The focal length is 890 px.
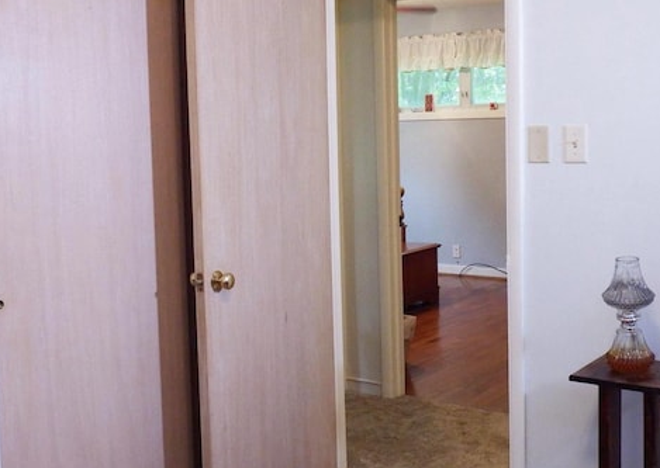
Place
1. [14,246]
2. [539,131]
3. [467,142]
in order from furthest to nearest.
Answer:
1. [467,142]
2. [539,131]
3. [14,246]

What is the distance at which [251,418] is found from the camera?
273 centimetres

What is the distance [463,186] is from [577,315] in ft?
16.1

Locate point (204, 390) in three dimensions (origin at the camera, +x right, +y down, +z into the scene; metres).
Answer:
(-0.36, 0.44, 2.56)

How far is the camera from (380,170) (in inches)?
161

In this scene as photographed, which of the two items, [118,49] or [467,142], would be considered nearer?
[118,49]

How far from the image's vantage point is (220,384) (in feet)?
8.50

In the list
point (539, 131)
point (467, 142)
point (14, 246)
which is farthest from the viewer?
point (467, 142)

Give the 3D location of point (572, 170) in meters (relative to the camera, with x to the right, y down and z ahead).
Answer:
(0.71, -0.19, 2.59)

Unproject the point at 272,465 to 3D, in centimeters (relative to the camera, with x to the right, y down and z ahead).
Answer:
(-18, 73, 285)

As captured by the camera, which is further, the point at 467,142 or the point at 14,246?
the point at 467,142

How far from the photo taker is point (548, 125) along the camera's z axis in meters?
2.61

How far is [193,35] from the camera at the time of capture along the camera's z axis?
8.01 feet

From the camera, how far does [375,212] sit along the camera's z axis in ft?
13.5

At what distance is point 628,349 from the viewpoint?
2.35 meters

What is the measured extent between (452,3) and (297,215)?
191 inches

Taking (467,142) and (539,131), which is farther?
(467,142)

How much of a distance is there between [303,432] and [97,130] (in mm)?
1238

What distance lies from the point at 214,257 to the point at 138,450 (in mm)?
593

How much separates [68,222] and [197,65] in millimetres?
549

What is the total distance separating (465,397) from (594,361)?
1735 millimetres

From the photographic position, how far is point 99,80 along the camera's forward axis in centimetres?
240

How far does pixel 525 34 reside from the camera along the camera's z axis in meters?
2.62
